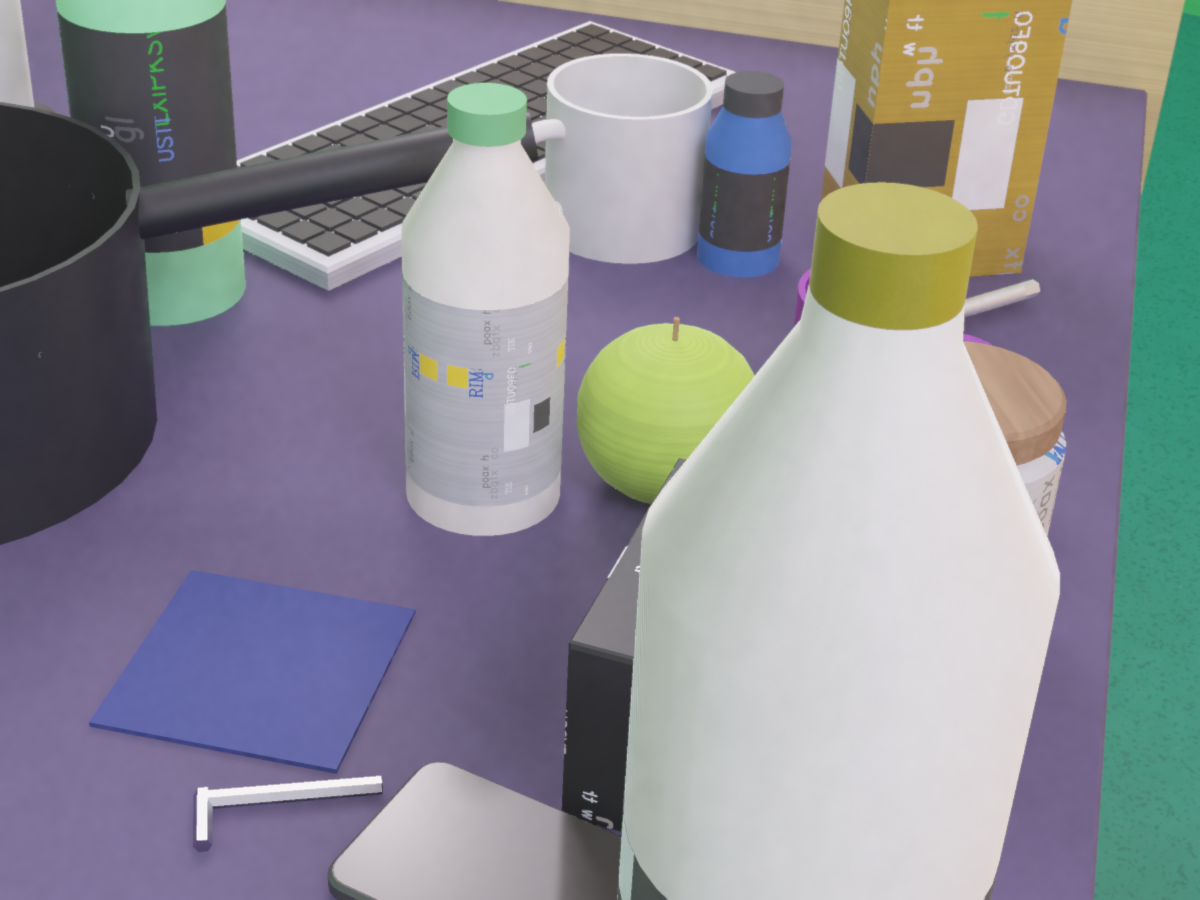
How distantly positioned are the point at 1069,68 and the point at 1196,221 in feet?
5.797

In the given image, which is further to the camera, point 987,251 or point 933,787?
point 987,251

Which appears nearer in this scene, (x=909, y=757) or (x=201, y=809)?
(x=909, y=757)

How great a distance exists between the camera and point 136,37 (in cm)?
83.8

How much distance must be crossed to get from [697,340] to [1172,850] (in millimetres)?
1179

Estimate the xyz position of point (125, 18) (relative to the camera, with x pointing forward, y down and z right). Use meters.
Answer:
(0.832, -0.191, -0.210)

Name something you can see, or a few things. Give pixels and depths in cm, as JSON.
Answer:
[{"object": "hex key", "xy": [271, 796], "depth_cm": 64.9}]

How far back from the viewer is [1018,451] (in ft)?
2.211

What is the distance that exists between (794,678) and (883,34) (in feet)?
1.989

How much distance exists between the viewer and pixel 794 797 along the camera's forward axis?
37.9 cm

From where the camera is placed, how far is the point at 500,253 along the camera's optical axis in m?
0.718

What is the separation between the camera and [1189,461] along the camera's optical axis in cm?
232.4

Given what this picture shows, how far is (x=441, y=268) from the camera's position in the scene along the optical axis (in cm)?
72.1

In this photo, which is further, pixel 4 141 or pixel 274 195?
pixel 4 141

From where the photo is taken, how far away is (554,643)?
2.398 ft

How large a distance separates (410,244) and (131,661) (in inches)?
7.52

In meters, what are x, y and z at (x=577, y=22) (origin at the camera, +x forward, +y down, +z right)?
(1.279, -0.291, -0.015)

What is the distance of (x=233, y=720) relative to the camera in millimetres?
683
